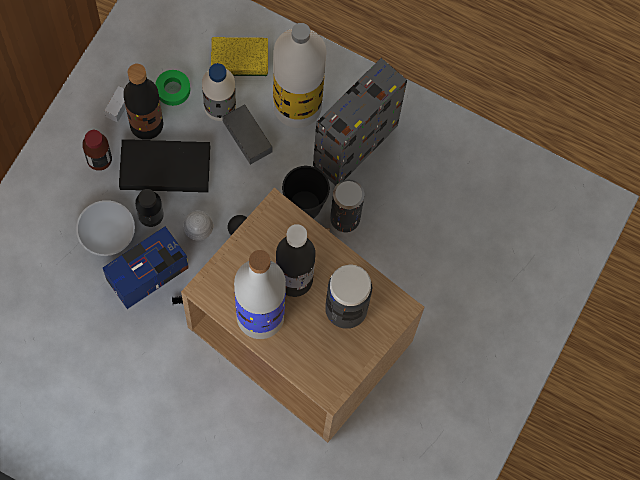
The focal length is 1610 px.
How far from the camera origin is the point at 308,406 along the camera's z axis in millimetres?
2724

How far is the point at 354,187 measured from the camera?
2716mm

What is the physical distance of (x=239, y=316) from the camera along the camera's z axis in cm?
247.2

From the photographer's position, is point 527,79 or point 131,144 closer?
point 131,144

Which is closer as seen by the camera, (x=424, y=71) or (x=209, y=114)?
(x=209, y=114)

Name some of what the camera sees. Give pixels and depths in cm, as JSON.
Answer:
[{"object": "bottle", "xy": [142, 104], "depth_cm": 273.2}]

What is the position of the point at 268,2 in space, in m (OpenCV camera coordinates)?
(-0.122, -0.563, 3.823)

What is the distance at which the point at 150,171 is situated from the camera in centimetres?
283.0

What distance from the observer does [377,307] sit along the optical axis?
2.56 m

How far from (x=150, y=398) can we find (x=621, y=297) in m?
1.32

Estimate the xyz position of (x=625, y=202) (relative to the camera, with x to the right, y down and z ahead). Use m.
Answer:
(0.543, -0.067, 2.866)

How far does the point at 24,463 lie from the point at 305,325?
21.52 inches

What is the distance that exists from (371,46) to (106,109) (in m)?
1.09

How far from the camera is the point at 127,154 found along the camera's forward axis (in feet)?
9.31

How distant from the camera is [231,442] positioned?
2713 millimetres

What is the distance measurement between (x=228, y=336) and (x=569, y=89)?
4.480ft

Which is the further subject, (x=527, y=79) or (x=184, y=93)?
(x=527, y=79)

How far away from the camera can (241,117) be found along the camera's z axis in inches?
112.74
